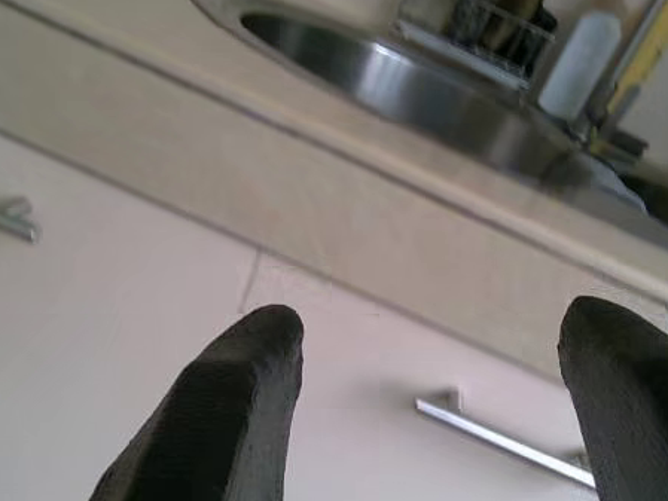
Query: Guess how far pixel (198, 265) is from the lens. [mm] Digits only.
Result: 364
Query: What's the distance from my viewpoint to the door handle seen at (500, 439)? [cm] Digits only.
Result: 33.9
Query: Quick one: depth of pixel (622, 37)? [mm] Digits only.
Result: 732
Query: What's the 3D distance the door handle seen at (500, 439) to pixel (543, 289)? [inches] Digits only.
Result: 3.7
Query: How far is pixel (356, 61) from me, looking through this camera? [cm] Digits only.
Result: 73.7
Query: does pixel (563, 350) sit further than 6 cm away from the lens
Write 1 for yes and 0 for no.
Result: 1
